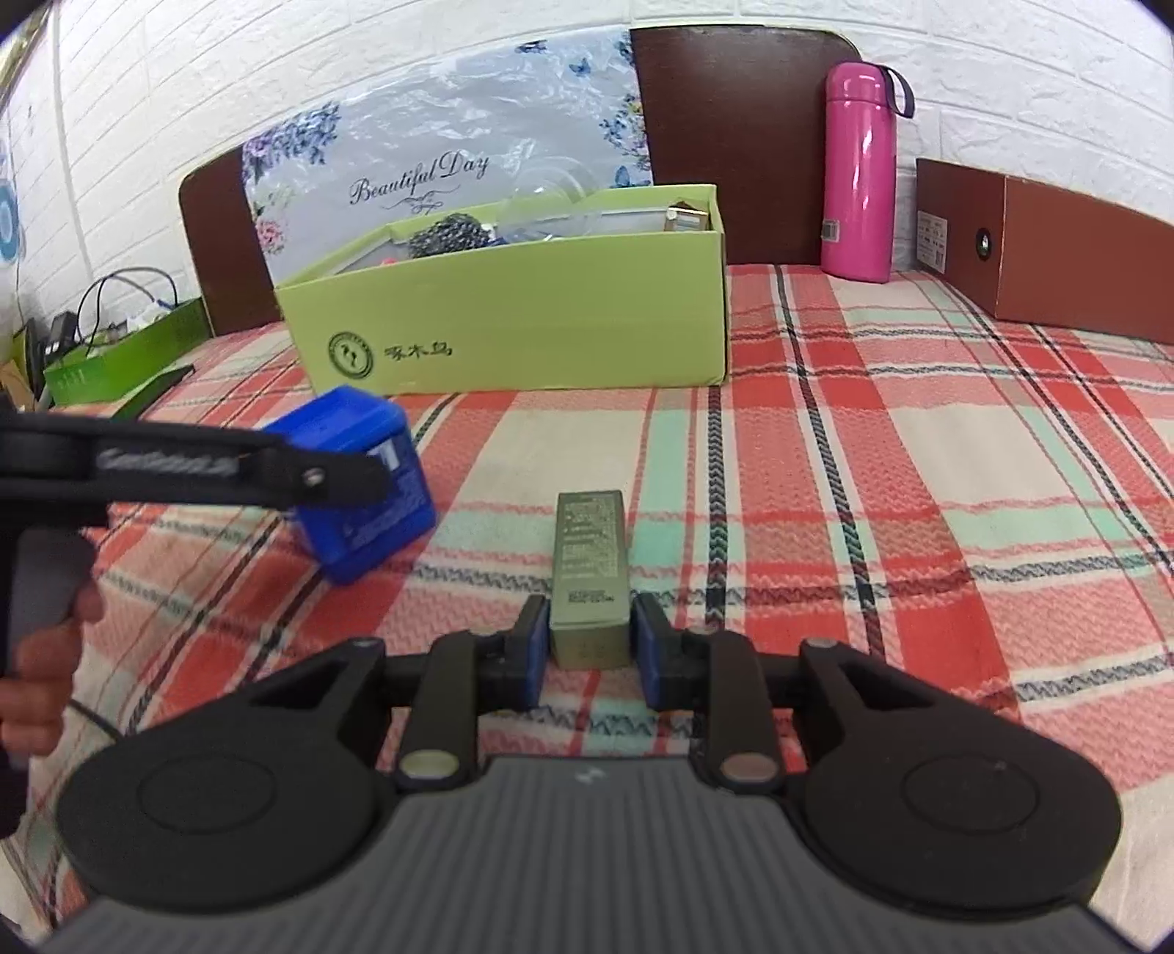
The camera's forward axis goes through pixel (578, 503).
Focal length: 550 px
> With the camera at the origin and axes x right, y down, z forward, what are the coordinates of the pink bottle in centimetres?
22.1, -24.7, 35.5
